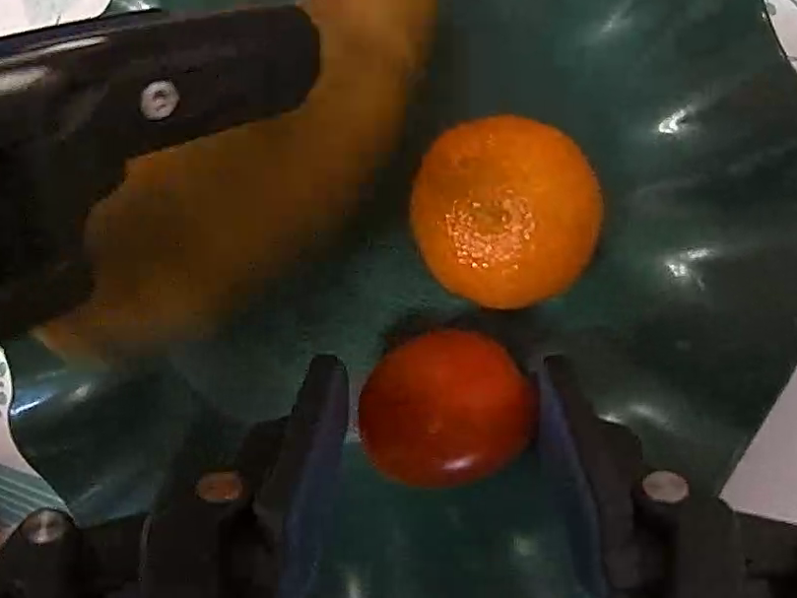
[INFO] breadth of the red tomato at (445, 410): 3.5 centimetres
[INFO] camera-to-red tomato at (445, 410) distance: 10.8 centimetres
